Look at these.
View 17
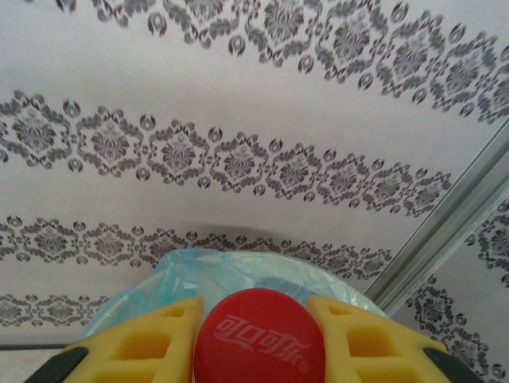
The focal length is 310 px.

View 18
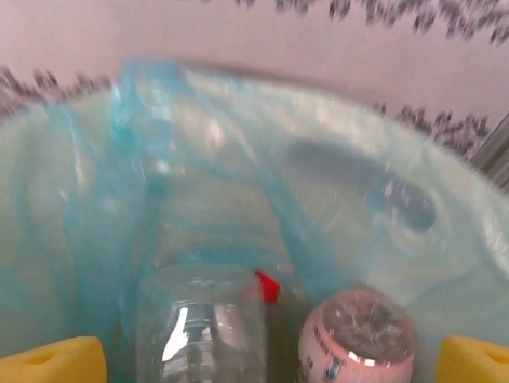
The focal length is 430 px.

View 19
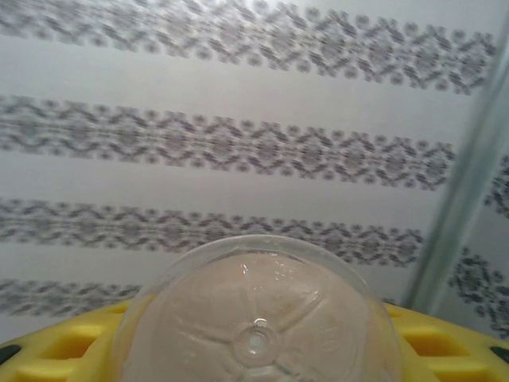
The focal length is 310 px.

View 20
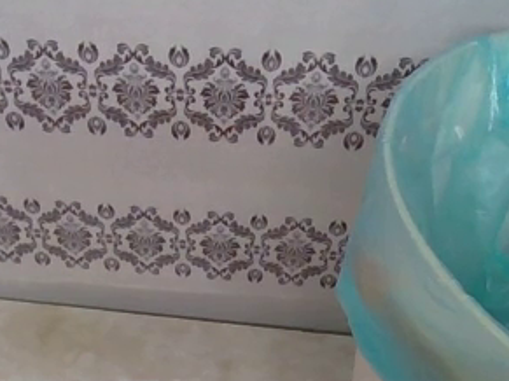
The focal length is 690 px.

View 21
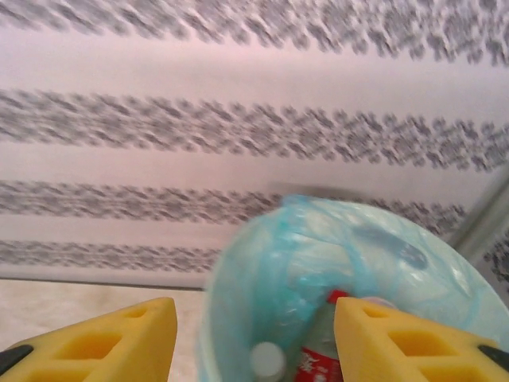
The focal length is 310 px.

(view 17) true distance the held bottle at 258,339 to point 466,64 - 319 mm.
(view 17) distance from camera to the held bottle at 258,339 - 74 mm.
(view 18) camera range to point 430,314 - 222 mm.
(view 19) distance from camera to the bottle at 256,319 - 73 mm.
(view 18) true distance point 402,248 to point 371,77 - 135 mm.
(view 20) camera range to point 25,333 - 551 mm.
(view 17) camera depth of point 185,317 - 77 mm.
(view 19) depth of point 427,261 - 478 mm.
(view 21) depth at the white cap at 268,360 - 347 mm.
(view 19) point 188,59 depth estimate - 364 mm.
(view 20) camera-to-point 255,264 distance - 556 mm.
